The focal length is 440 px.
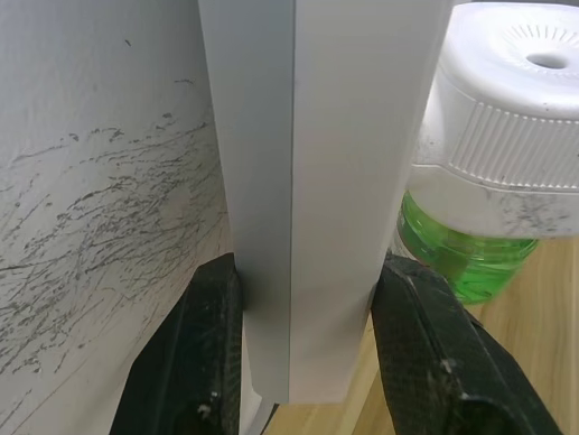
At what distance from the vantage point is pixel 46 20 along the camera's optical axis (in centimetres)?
6.9

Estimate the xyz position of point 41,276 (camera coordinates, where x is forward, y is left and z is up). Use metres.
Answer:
(0.089, 0.052, -0.012)

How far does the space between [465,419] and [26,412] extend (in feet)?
0.328

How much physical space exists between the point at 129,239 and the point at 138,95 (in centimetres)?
3.7

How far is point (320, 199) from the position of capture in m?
0.070

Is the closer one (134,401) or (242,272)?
(134,401)

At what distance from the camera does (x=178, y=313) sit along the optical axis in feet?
0.231

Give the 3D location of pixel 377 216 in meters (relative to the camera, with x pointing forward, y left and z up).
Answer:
(0.072, -0.014, 0.000)

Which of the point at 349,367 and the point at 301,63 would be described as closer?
the point at 301,63

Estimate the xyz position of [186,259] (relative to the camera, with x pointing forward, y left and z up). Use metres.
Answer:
(0.137, 0.033, -0.013)

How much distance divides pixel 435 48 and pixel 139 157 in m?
0.067

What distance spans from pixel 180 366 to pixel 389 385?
0.039 m

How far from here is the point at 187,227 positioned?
130 mm

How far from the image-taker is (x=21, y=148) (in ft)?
0.240

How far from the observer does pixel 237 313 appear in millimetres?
78

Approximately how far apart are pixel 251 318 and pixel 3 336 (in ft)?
0.169

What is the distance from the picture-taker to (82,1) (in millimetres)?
72

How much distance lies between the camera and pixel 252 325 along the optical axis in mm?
94

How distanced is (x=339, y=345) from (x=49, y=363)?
0.229ft

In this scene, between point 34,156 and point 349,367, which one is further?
point 349,367

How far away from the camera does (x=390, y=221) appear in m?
0.074
